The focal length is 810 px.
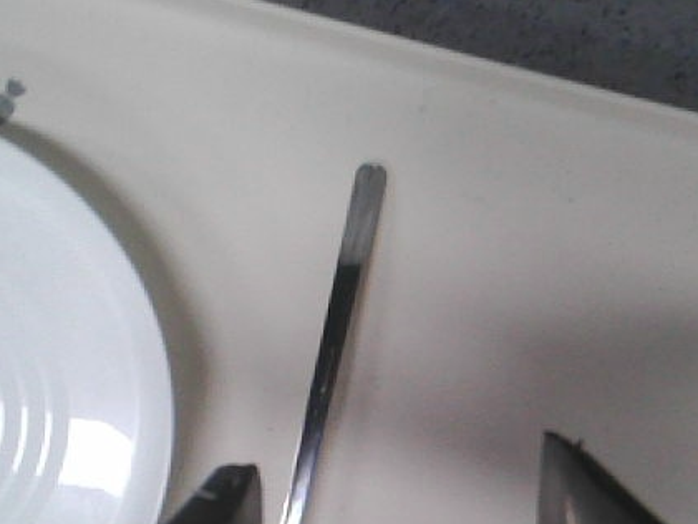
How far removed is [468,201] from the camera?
24.8 cm

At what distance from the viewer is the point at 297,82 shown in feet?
0.82

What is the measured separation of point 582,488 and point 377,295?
151 millimetres

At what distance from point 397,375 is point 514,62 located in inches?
4.03

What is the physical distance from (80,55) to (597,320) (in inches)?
6.86

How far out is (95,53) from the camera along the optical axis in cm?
25.2

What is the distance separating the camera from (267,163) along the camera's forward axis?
0.25 m

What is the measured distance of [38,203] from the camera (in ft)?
0.77

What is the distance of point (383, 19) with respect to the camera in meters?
0.25

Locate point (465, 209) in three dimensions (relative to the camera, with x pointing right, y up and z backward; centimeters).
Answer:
(3.5, 1.6, -24.8)

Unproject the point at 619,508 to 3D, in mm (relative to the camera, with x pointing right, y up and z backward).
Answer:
(31, -28, -92)

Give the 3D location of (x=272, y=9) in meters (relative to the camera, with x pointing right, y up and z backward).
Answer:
(-0.022, 0.074, -0.247)

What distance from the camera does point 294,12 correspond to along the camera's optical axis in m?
0.25

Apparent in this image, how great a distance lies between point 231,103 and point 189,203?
0.03m

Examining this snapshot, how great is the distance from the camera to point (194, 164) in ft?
0.82

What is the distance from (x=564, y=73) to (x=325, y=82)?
2.88 inches

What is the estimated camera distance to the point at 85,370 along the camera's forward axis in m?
0.24

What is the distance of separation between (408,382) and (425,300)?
2.5 cm
